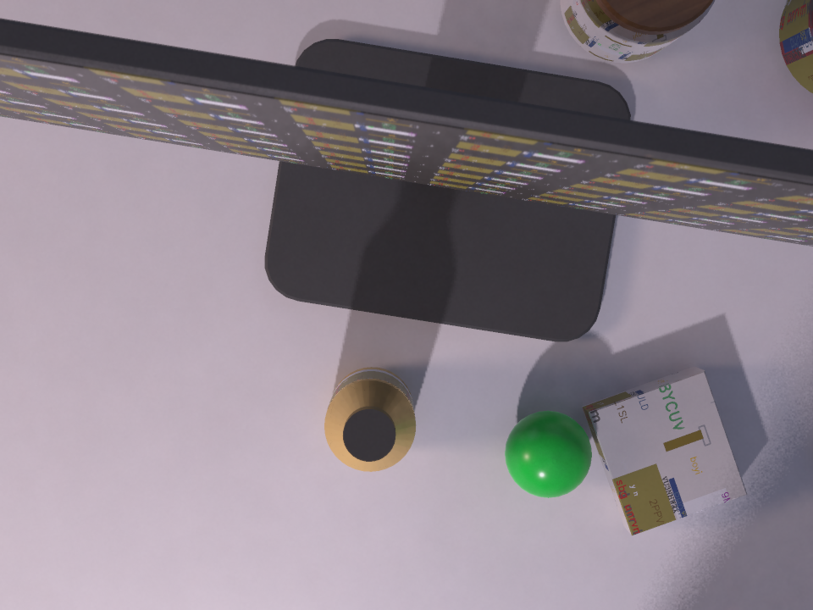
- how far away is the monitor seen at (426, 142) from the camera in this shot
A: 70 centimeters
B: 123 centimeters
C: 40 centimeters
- C
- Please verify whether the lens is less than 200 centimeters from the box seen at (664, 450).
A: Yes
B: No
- A
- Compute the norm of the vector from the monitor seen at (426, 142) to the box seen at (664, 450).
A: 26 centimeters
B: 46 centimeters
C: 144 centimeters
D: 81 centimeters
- B
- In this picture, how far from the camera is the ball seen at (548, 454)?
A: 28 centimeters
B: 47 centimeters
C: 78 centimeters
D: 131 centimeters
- C
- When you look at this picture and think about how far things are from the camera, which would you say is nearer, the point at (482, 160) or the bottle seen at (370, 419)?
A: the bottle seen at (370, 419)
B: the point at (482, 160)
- B
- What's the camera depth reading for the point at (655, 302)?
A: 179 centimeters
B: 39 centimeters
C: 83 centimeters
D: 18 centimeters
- C
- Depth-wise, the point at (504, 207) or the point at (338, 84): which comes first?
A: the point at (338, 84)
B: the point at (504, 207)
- A
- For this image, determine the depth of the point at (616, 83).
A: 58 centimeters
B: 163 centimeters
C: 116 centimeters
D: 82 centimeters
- D
